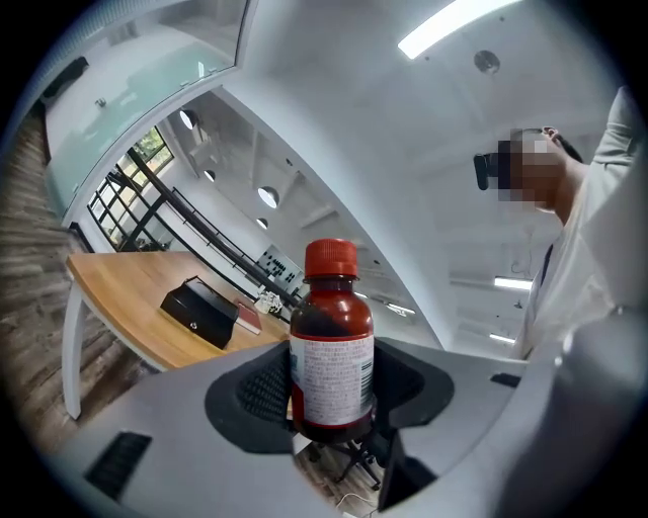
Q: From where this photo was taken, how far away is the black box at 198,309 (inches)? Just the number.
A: 16.1
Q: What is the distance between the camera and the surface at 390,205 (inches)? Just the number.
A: 83.1
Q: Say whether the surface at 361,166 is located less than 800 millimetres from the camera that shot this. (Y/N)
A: N.
